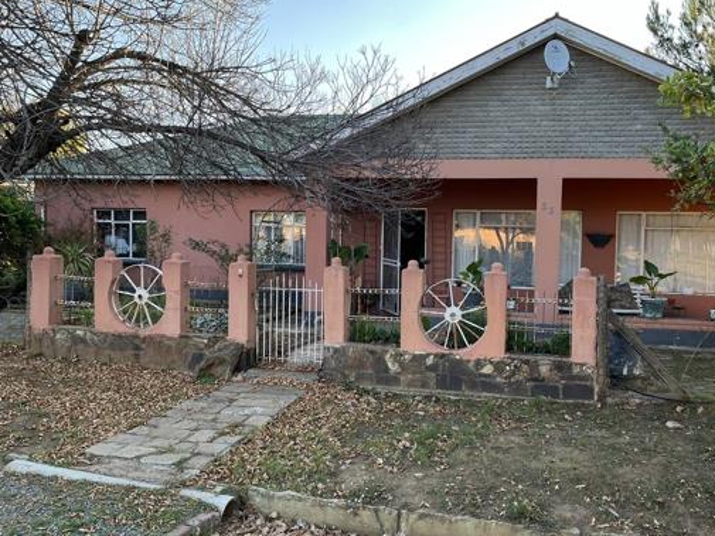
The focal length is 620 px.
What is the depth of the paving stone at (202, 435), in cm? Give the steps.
Opposite edges: (190, 435), (217, 435)
Actual span ≈ 26.7 cm
Apparent span = 217 - 190 = 27 px
Distance = focal length × actual span / apparent span = 620 × 26.7 / 27 = 613.1 cm
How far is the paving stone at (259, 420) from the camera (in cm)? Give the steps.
Opposite edges: (245, 420), (270, 420)
Actual span ≈ 26.0 cm
Apparent span = 270 - 245 = 25 px
Distance = focal length × actual span / apparent span = 620 × 26.0 / 25 = 644.8 cm
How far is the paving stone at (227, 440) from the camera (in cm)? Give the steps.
Opposite edges: (211, 442), (243, 437)
Actual span ≈ 31.9 cm
Apparent span = √((243 - 211)² + (442 - 437)²) = 32 px
Distance = focal length × actual span / apparent span = 620 × 31.9 / 32 = 618.1 cm
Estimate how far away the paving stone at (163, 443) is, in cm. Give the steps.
Opposite edges: (143, 444), (179, 442)
Actual span ≈ 33.9 cm
Apparent span = √((179 - 143)² + (444 - 442)²) = 36 px
Distance = focal length × actual span / apparent span = 620 × 33.9 / 36 = 583.8 cm
